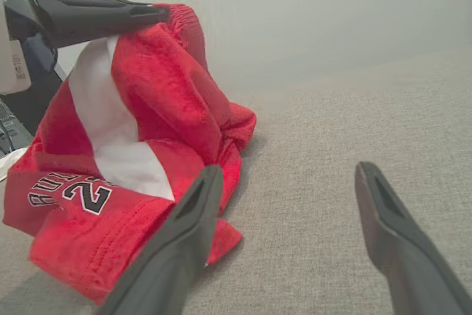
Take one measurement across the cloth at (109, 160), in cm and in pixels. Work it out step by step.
Real size ≈ 15.9 cm
Edges: (19, 228), (214, 82)
Size in the image = √((214 − 19)² + (228 − 82)²) = 244 px
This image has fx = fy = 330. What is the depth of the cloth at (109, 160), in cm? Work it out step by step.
Distance from the camera = focal length × real size / size in the image = 330 × 15.9 / 244 = 21.5 cm
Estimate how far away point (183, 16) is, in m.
0.243
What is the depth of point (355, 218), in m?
0.205
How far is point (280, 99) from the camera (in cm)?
38.0
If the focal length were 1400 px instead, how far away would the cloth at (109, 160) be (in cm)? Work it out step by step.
Distance from the camera = focal length × real size / size in the image = 1400 × 15.9 / 244 = 91.2 cm
